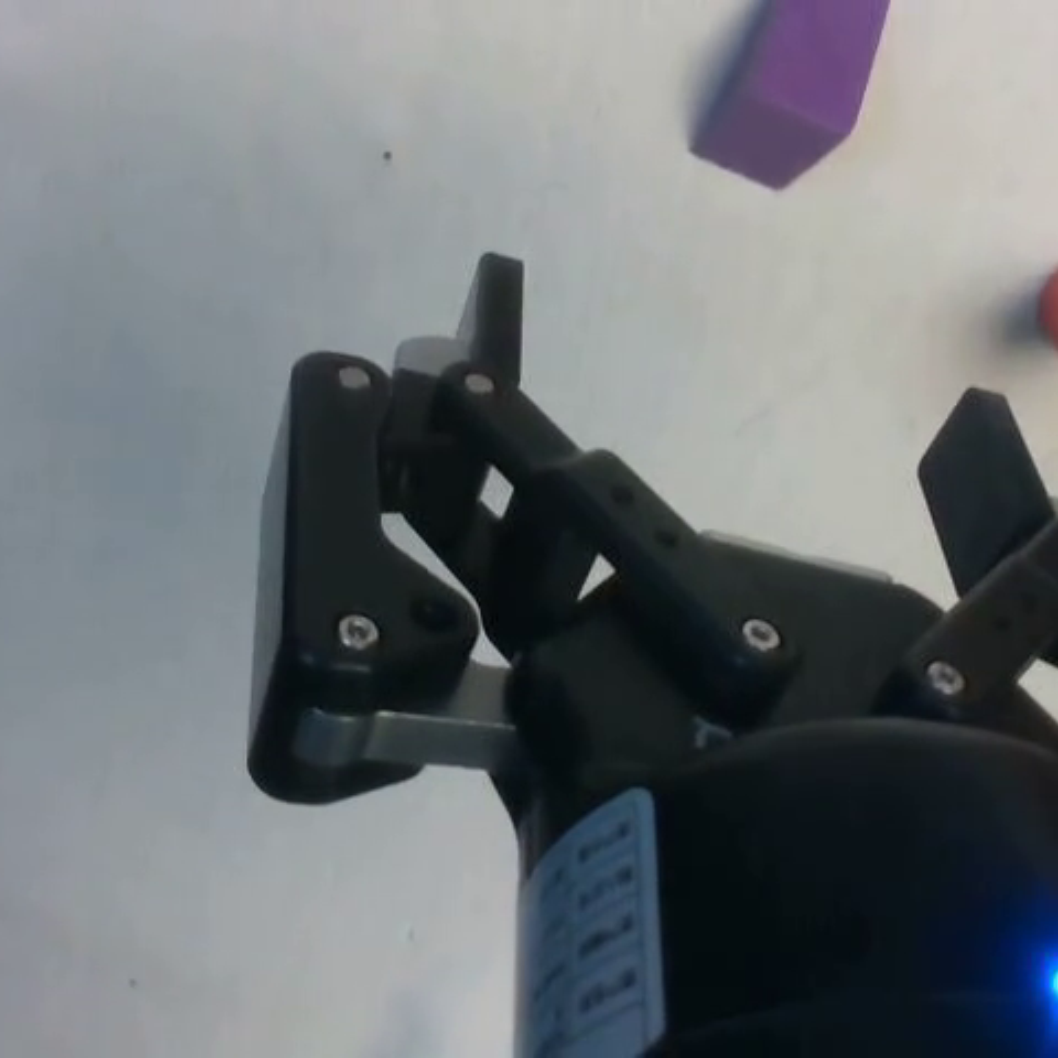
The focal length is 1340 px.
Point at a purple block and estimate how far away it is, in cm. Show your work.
Position in the image: (790, 104)
Edge pixels: (743, 50), (859, 114)
Span in pixels = sqrt((859 - 743)^2 + (114 - 50)^2) = 132 px
Actual span: about 3.4 cm
Distance from the camera = focal length * actual span / span in pixels = 1340 * 3.4 / 132 = 34.5 cm
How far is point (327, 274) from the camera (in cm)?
39.4
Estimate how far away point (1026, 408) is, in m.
0.420
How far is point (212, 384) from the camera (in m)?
0.417
